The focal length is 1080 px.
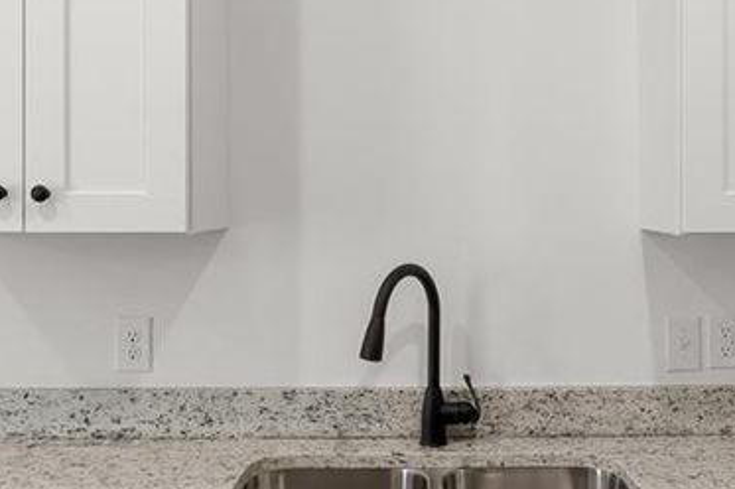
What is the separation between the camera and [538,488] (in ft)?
6.56

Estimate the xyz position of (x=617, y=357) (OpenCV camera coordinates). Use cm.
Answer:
(50, 23, 215)

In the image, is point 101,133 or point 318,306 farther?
point 318,306

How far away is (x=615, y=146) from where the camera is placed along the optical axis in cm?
213

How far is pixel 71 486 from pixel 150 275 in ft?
1.61

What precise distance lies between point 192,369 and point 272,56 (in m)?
0.64

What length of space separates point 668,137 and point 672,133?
3 cm

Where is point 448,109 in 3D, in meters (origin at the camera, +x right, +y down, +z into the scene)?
(0.16, -0.27, 2.15)

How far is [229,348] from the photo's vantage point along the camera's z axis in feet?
7.15

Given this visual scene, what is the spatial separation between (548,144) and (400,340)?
488mm

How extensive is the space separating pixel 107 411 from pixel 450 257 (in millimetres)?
736

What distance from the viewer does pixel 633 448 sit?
204 cm

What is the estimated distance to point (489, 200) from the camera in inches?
84.7

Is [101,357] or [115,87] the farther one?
[101,357]

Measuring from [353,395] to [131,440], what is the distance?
0.44 meters

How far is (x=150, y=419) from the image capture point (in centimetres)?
217

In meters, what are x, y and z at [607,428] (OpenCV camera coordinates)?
(0.48, 0.36, 2.13)

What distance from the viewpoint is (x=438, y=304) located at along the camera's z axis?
80.3 inches

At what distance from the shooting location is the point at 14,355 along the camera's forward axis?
2.20 metres

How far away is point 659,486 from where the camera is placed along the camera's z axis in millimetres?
1764
